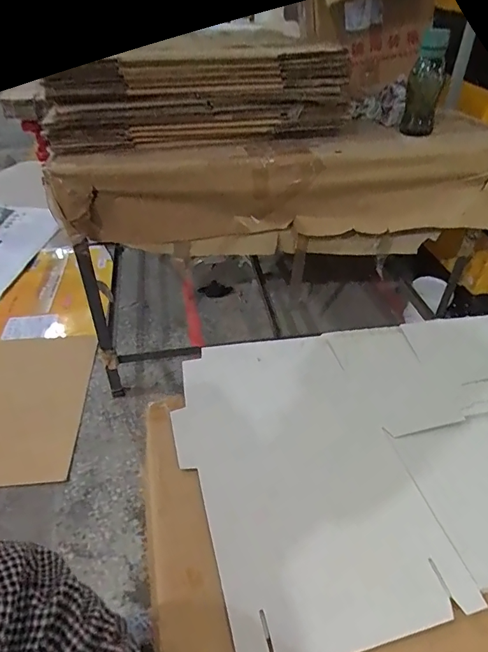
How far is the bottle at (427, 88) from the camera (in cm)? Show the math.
Edge pixels: (437, 27), (413, 136)
True size ~ 28.5 cm
Size in the image = sqrt((437 - 413)**2 + (136 - 27)**2) = 112 px
Focal length ~ 440 px
Distance from the camera = focal length * true size / size in the image = 440 * 28.5 / 112 = 112.0 cm
